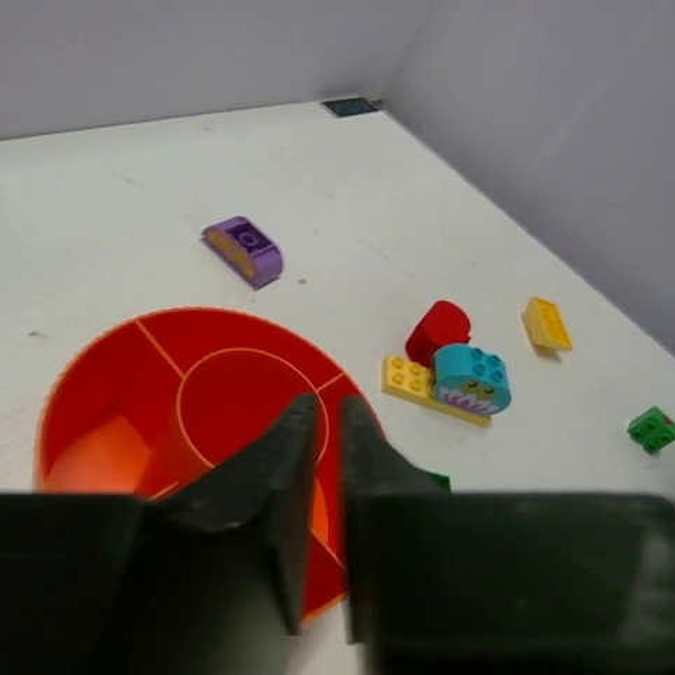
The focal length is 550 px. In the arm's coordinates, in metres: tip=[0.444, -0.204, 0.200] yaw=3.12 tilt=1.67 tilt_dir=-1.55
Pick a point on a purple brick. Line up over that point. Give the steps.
Purple brick: at (248, 249)
Spot straight below the gripper: (182, 620)
Gap right in the picture ≈ -0.012 m (as if seen from straight overhead; perspective puts the point's pixel right of the landing spot)
Gap up in the picture ≈ 0.264 m
Picture right, in the arm's axes = (cos(yaw), sin(yaw)) = (cos(3.12), sin(3.12)) = (-1.000, 0.022)
Picture up, in the arm's axes = (-sin(yaw), cos(yaw)) = (-0.022, -1.000)
Move = gap right × picture right + gap up × picture up = -0.012 × (-1.000, 0.022) + 0.264 × (-0.022, -1.000) = (0.006, -0.264) m
Goal = tip + move = (0.444, -0.204) + (0.006, -0.264) = (0.450, -0.468) m
Length of the move = √(0.006² + (-0.264)²) = 0.264 m
Lined up to begin with (within 0.02 m)? 0.264 ≥ 0.02, so no
